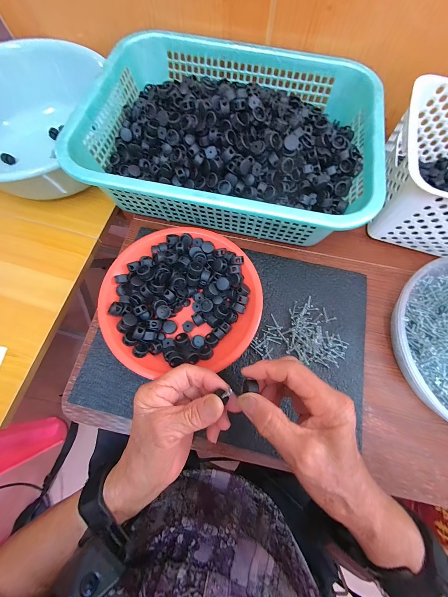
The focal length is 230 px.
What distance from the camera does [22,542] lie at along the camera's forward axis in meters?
0.22

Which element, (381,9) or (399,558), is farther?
(381,9)

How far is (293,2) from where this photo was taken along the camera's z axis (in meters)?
0.31

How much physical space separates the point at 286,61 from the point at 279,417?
0.48 meters

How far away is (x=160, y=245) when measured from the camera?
304mm

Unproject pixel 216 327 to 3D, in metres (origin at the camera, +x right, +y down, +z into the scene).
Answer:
(-0.009, 0.035, 0.281)

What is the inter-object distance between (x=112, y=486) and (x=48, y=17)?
0.69 m

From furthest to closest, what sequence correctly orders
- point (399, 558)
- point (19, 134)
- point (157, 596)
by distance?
point (19, 134), point (157, 596), point (399, 558)

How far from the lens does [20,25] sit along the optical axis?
0.39 m

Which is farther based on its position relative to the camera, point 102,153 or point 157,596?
point 102,153

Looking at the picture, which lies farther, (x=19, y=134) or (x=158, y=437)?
(x=19, y=134)

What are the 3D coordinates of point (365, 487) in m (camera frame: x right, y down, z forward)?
(0.100, 0.133, 0.161)

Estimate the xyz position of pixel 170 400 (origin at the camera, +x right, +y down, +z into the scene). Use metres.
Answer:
(-0.050, 0.094, 0.210)

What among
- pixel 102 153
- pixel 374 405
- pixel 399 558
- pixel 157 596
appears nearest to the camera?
pixel 399 558

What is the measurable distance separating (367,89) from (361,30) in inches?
3.20

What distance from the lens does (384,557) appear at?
157 millimetres

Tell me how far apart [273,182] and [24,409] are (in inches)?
33.02

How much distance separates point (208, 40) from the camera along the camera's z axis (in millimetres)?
350

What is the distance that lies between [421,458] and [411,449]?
0.044 feet

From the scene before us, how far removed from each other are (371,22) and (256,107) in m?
0.23

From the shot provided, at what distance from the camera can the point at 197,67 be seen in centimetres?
37.2

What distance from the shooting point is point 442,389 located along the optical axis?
0.27m

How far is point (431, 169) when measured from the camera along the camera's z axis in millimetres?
371
